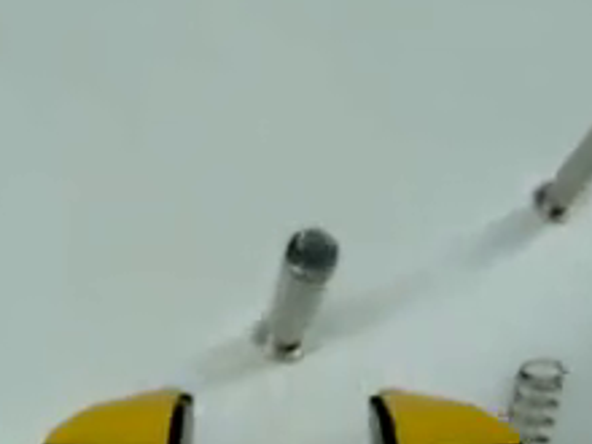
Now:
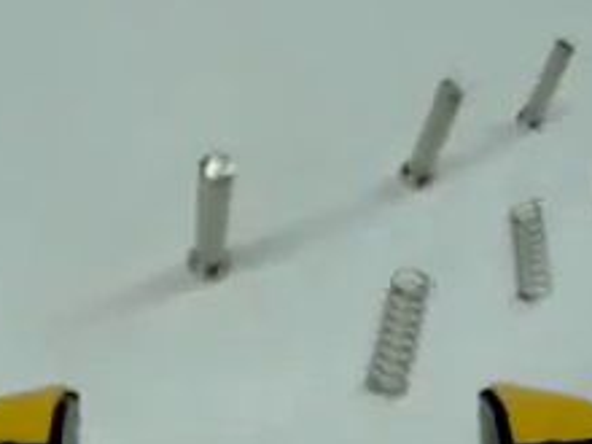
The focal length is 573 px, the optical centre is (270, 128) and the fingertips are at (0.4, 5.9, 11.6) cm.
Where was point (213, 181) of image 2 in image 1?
[304, 276]
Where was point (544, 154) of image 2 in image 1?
out of view
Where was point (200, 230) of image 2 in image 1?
[276, 310]
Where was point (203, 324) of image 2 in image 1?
[273, 423]
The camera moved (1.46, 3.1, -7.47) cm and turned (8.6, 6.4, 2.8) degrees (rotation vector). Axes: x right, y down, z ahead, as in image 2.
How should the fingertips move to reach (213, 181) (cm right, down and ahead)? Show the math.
Match in image 1: (304, 276)
Lens distortion: small
Corrected for the turn = (304, 276) rotated by (-8.6, -6.4, -2.8) degrees = (250, 372)
Shift in y = 372 − 181 = 191 px
Pixels from centre = 372 − 128 = 244 px
Depth = (focal length × move down − pixels from centre × move ahead) ÷ shift = (573 × 3.1 − 244 × (-7.47)) ÷ 191 = (1776.3 − (-1822.68)) ÷ 191 = 3598.98 ÷ 191 = 18.8 cm
Right of the camera = (x − centre x) × depth ÷ focal length = (213 − 270) × 18.8 ÷ 573 = -1.9 cm
Down from the camera = (y − centre y) × depth ÷ focal length = (181 − 128) × 18.8 ÷ 573 = 1.7 cm
From the fingertips = (right, down, depth) − fingertips = (-1.9, 1.7, 18.8) − (0.4, 5.9, 11.6) = (-2.3, -4.2, 7.2) cm
If I closed now, would that point be between the fingertips? no
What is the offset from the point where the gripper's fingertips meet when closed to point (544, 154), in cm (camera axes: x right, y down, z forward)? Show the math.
Match in image 1: out of view, so can't triangulate
Depth by eye ≈ 31.0 cm
Right of the camera ≈ 16.2 cm
Down from the camera ≈ 1.5 cm
From the fingertips = (right, down, depth) − fingertips = (16.2, 1.5, 31.0) − (0.4, 5.9, 11.6) = (15.8, -4.4, 19.4) cm
If I closed now, would that point be between the fingertips? no
